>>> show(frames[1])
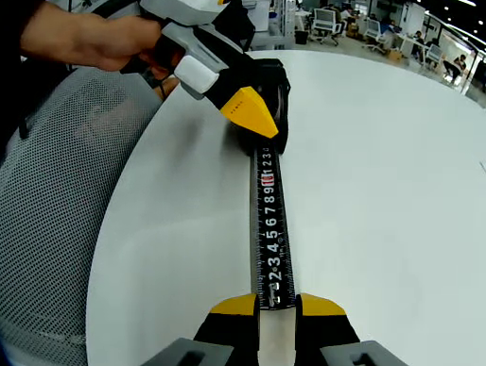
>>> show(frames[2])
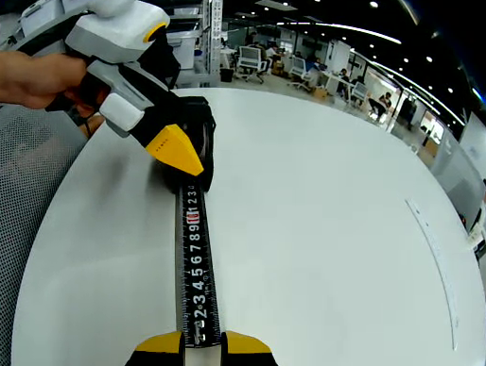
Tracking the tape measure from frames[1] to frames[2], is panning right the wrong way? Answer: yes
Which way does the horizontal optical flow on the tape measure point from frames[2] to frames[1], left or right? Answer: right
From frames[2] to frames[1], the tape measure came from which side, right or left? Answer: left
